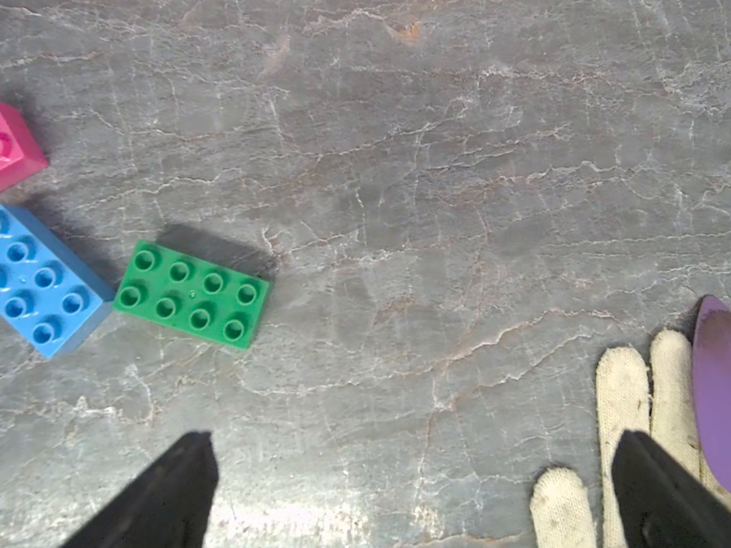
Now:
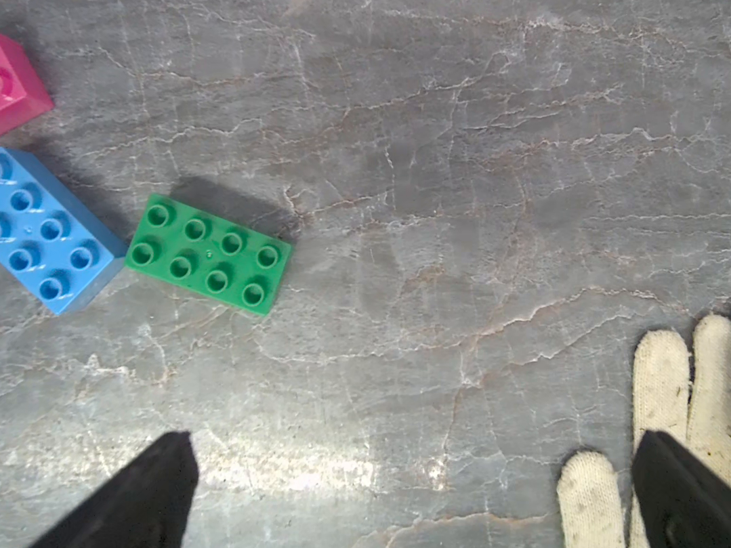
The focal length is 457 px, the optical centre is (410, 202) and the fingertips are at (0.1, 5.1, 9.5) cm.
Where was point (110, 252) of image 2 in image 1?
[100, 296]
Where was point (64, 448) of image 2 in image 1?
[52, 490]
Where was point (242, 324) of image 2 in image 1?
[224, 360]
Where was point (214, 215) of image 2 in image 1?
[197, 258]
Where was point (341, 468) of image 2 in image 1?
[321, 496]
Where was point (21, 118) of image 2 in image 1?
[18, 177]
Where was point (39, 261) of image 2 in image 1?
[33, 308]
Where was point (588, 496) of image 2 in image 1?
[560, 512]
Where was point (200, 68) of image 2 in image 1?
[184, 124]
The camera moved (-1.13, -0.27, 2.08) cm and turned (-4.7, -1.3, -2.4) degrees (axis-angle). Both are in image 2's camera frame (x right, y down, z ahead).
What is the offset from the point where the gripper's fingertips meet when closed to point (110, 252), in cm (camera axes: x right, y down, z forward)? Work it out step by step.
Same point in image 1: (100, 296)
Lens distortion: small
With the camera's turn undone = (100, 296) rotated by (4.7, 1.3, 2.4) degrees = (116, 244)
Parallax in y = 244 − 252 = -8 px, too small to triangulate
Estimated depth ≈ 19.5 cm
Right of the camera ≈ -12.9 cm
Down from the camera ≈ 2.0 cm
From the fingertips = (right, down, depth) − fingertips = (-12.9, 2.0, 19.5) − (0.1, 5.1, 9.5) = (-13.0, -3.1, 10.0) cm
If I closed now, would that point be between the fingertips? no
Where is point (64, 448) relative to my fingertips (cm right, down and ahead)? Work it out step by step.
Same point in image 1: (52, 490)
Lens distortion: small, but non-square pixels can throw off triangulation
Estimated depth ≈ 20.5 cm
Right of the camera ≈ -15.6 cm
Down from the camera ≈ 10.4 cm
From the fingertips = (right, down, depth) − fingertips = (-15.6, 10.4, 20.5) − (0.1, 5.1, 9.5) = (-15.7, 5.3, 11.0) cm
If I closed now, would that point be between the fingertips? no
